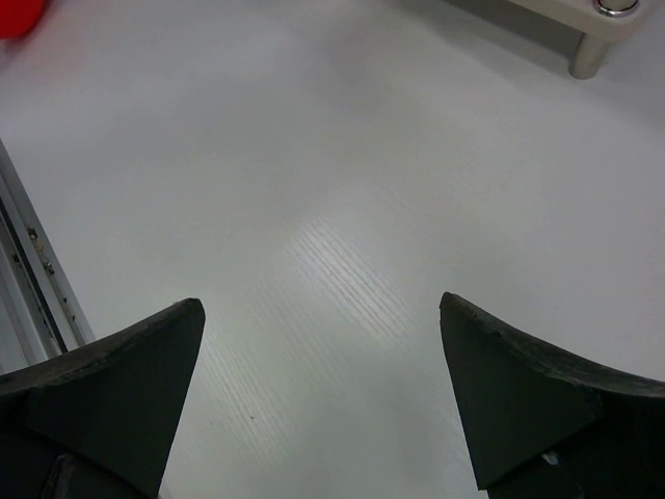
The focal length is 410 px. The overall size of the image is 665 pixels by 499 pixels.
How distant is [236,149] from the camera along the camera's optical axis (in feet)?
1.316

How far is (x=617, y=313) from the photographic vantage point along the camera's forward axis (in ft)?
0.930

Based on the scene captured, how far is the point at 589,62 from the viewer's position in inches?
13.66

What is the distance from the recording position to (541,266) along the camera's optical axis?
305mm

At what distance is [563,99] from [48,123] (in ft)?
1.780

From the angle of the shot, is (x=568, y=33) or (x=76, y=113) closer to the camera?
(x=568, y=33)

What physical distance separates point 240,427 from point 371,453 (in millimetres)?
97

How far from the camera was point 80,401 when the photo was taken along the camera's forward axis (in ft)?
0.256

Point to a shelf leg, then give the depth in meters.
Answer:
(587, 54), 0.341 meters

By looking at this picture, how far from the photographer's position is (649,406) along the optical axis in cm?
4.9

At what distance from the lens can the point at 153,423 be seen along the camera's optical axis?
0.108 m

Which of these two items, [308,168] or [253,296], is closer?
[253,296]

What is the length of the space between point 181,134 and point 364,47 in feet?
0.690

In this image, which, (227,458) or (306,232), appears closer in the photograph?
(227,458)

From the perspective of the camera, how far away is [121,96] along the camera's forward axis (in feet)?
1.515

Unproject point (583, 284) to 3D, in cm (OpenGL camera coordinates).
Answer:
(18.0, -2.3, -29.5)

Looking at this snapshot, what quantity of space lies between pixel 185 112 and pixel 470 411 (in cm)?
42.0

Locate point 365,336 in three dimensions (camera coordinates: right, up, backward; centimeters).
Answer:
(2.3, -6.3, -30.8)
